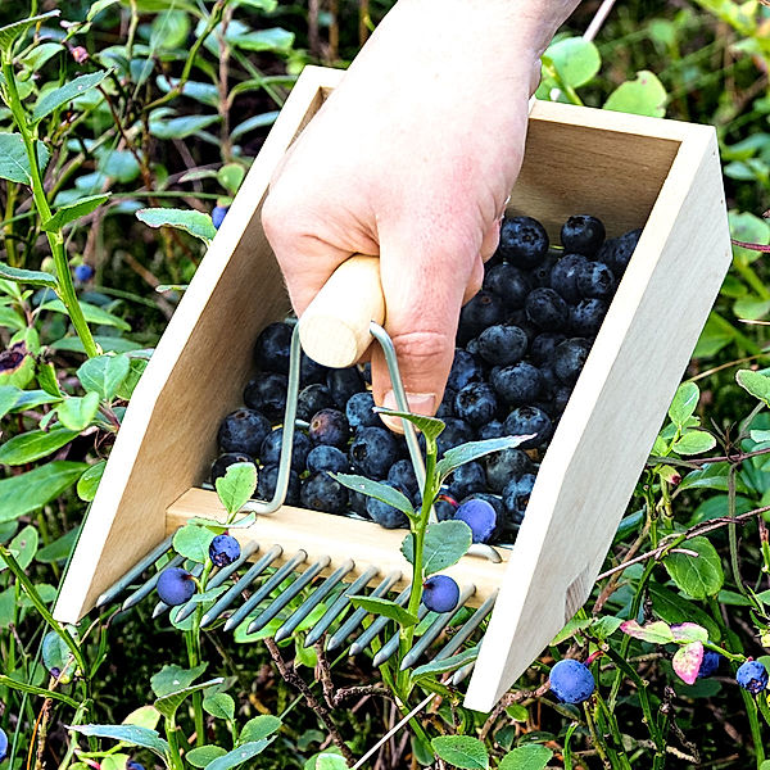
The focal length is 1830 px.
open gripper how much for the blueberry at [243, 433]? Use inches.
0.6 in

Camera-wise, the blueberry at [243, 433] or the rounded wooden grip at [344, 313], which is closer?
The rounded wooden grip

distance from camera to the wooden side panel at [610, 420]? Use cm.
54.8 cm

